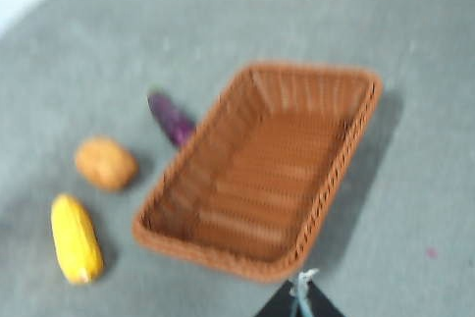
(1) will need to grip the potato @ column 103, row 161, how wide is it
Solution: 7.3 cm.
